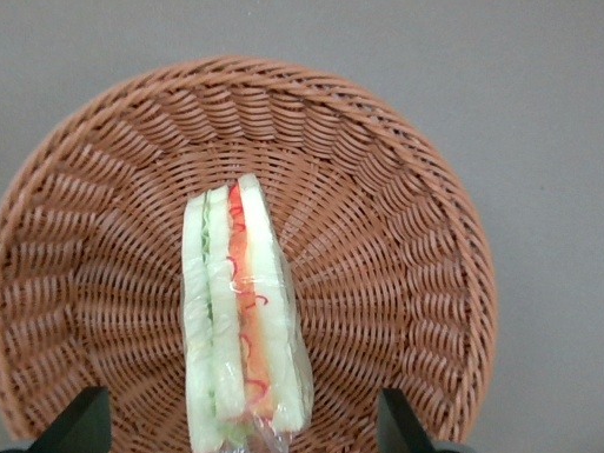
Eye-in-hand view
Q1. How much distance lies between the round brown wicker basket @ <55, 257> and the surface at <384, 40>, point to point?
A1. about 9.8 inches

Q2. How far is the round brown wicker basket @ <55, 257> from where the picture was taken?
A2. about 10.7 inches

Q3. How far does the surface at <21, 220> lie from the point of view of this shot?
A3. about 9.8 inches

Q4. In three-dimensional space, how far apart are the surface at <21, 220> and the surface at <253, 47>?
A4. about 6.9 inches

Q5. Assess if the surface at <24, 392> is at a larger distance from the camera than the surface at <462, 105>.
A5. nope

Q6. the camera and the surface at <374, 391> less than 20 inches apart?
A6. yep

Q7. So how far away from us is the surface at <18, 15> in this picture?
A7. about 11.5 inches

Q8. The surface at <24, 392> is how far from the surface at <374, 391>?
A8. about 8.5 inches

